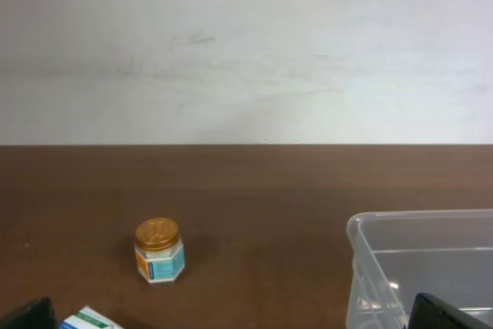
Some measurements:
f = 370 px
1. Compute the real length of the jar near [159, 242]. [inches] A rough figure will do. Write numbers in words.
two inches
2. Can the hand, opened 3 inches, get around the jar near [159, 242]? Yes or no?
yes
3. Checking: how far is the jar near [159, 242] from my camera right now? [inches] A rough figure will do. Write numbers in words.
thirteen inches
